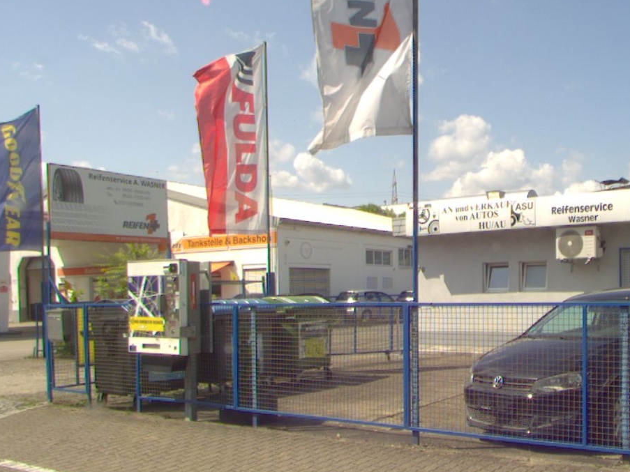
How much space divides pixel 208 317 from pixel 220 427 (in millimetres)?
1294

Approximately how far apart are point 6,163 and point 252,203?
333 inches

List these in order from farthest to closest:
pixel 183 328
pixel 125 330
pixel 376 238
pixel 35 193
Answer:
pixel 376 238 → pixel 35 193 → pixel 125 330 → pixel 183 328

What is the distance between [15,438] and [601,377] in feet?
19.6

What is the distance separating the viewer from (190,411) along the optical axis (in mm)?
8365

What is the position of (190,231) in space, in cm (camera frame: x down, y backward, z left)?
(-13, -3490, 585)

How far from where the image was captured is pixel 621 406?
479 centimetres

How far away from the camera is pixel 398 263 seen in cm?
3764

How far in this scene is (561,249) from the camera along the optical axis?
14.2 meters

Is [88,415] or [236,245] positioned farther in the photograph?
[236,245]

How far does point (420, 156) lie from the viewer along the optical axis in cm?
631

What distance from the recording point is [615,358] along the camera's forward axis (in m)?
5.02

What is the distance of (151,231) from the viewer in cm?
1152

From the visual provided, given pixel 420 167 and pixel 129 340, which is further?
pixel 129 340

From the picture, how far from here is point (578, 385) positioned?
16.9 ft

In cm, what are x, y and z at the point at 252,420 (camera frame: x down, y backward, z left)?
(204, -794, 69)

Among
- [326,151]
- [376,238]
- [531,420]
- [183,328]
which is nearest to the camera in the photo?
[531,420]

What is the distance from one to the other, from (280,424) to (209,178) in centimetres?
613

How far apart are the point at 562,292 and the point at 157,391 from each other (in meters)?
9.10

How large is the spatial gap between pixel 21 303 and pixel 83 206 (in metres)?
37.4

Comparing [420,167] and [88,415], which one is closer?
[420,167]

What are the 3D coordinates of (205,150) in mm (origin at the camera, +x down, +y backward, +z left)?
(-1439, -13079, 1887)

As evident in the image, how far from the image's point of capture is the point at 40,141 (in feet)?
62.5
